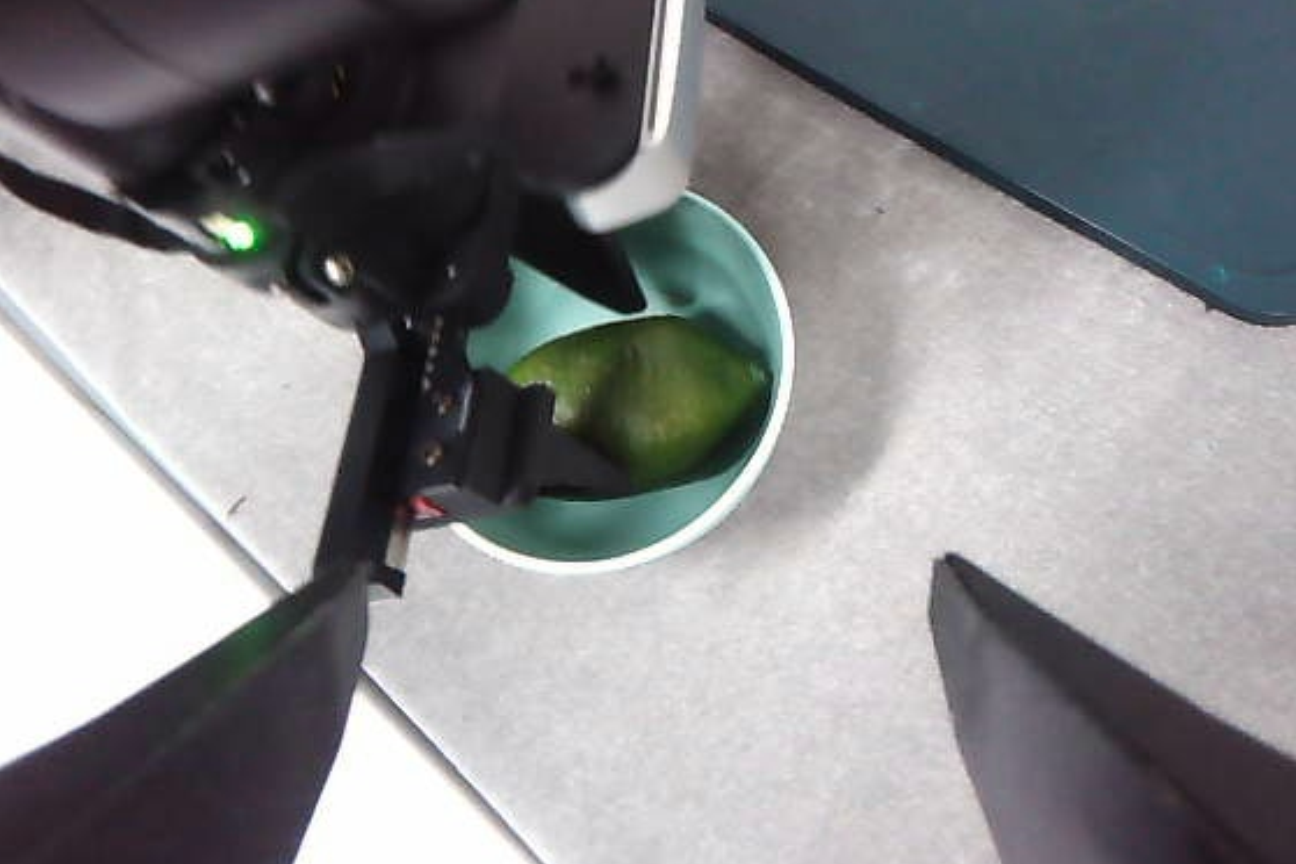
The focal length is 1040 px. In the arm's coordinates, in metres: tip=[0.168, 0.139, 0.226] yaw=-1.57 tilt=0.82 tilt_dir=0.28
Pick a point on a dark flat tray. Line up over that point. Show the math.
Dark flat tray: at (1048, 17)
Going straight down, the gripper lands at: (844, 718)
Offset right in the image ~ 0.085 m
Offset up in the image ~ 0.225 m
Image right, in the arm's axes = (cos(yaw), sin(yaw)) = (cos(-1.57), sin(-1.57)) = (0.001, -1.000)
Image up, in the arm's axes = (-sin(yaw), cos(yaw)) = (1.000, 0.001)
Move = offset right * image right + offset up * image up = 0.085 * (0.001, -1.000) + 0.225 * (1.000, 0.001) = (0.225, -0.085) m
Target = tip + move = (0.168, 0.139) + (0.225, -0.085) = (0.393, 0.054) m
Distance to move = sqrt(0.225**2 + (-0.085)**2) = 0.241 m
Lined up before moving (within 0.02 m)? 0.241 >= 0.02, so no
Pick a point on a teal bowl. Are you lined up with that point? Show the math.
Teal bowl: at (765, 312)
Going straight down, the gripper lands at: (844, 718)
Offset right in the image ~ -0.010 m
Offset up in the image ~ 0.108 m
Image right, in the arm's axes = (cos(yaw), sin(yaw)) = (cos(-1.57), sin(-1.57)) = (0.001, -1.000)
Image up, in the arm's axes = (-sin(yaw), cos(yaw)) = (1.000, 0.001)
Move = offset right * image right + offset up * image up = -0.010 * (0.001, -1.000) + 0.108 * (1.000, 0.001) = (0.108, 0.010) m
Target = tip + move = (0.168, 0.139) + (0.108, 0.010) = (0.276, 0.149) m
Distance to move = sqrt(0.108**2 + 0.010**2) = 0.108 m
Lined up (within 0.02 m)? 0.108 >= 0.02, so no
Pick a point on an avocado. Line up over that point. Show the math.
Avocado: at (639, 396)
Going straight down, the gripper lands at: (844, 718)
Offset right in the image ~ -0.046 m
Offset up in the image ~ 0.082 m
Image right, in the arm's axes = (cos(yaw), sin(yaw)) = (cos(-1.57), sin(-1.57)) = (0.001, -1.000)
Image up, in the arm's axes = (-sin(yaw), cos(yaw)) = (1.000, 0.001)
Move = offset right * image right + offset up * image up = -0.046 * (0.001, -1.000) + 0.082 * (1.000, 0.001) = (0.082, 0.046) m
Target = tip + move = (0.168, 0.139) + (0.082, 0.046) = (0.250, 0.185) m
Distance to move = sqrt(0.082**2 + 0.046**2) = 0.094 m
Lined up before moving (within 0.02 m)? 0.094 >= 0.02, so no
